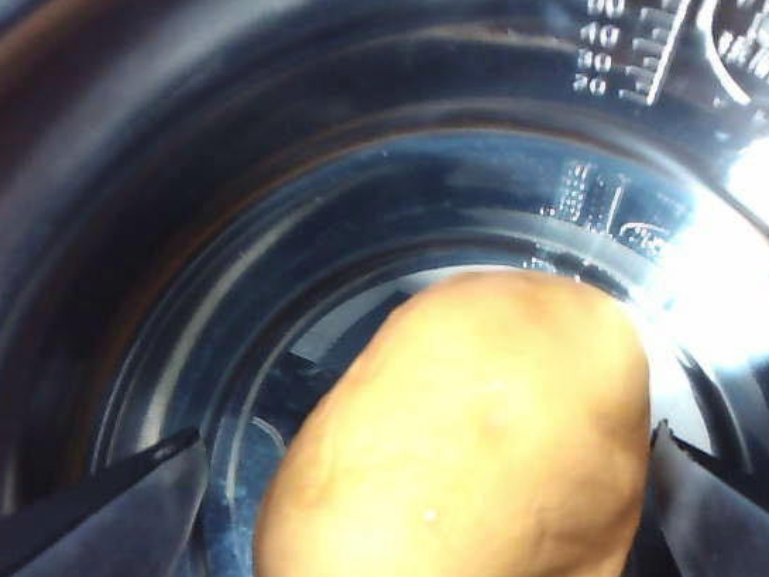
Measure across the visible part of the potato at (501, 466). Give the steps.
Physical span ~ 6.3 cm
Edges: (281, 466), (648, 466)
Span in pixels = 648 - 281 = 367 px
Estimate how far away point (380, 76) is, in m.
0.127
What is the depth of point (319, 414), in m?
0.108
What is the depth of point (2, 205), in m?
0.107
